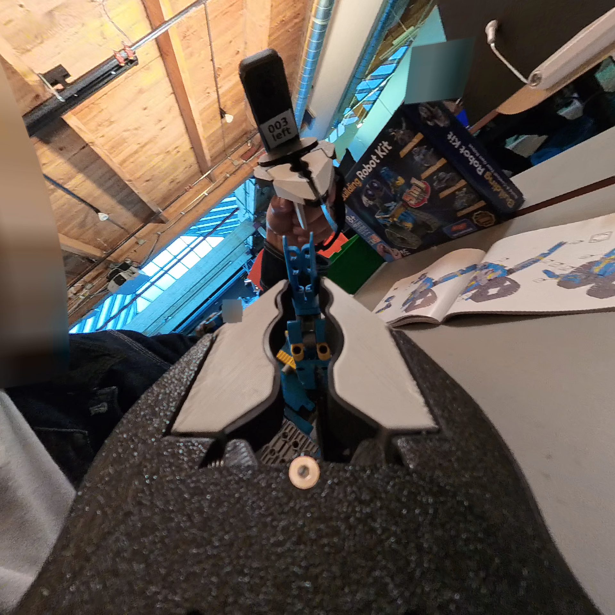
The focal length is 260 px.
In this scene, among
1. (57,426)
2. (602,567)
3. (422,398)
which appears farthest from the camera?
(57,426)

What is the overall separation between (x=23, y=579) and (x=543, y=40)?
60.8 cm

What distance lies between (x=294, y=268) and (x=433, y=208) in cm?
40.0

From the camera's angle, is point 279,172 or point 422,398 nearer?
point 422,398

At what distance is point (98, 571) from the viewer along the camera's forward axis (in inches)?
1.56

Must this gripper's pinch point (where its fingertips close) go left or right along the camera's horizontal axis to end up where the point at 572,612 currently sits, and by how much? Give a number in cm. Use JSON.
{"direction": "right", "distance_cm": 4.1}

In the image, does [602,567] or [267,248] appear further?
[267,248]

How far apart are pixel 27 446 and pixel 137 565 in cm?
31.7

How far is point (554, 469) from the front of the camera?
0.431 ft

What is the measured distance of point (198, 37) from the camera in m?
2.963

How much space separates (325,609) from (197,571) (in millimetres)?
20

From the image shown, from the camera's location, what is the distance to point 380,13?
3307 mm

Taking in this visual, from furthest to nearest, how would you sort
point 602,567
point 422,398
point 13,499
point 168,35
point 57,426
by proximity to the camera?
point 168,35
point 57,426
point 13,499
point 602,567
point 422,398

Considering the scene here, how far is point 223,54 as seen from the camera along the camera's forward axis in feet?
11.154

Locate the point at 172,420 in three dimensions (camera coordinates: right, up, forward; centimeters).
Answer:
(-3.4, -2.9, 6.5)

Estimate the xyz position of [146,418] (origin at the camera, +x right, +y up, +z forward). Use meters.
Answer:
(-0.041, -0.028, 0.066)

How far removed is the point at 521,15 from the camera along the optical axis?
241mm

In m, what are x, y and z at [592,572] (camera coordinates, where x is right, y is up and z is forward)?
(0.111, -0.103, 0.100)

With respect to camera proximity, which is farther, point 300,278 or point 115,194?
point 115,194

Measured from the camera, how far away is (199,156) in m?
4.561

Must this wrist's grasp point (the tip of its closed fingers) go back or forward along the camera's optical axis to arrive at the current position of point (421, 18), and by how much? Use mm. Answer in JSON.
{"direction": "forward", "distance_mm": 3167}

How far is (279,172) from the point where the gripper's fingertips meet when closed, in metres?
0.160

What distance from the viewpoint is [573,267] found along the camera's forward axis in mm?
216

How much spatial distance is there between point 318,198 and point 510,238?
0.808ft

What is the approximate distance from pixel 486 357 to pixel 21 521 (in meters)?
0.399

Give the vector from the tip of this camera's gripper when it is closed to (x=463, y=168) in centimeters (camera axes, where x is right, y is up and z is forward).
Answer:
(21.6, 17.6, 20.4)

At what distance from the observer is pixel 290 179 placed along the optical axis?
0.762 feet
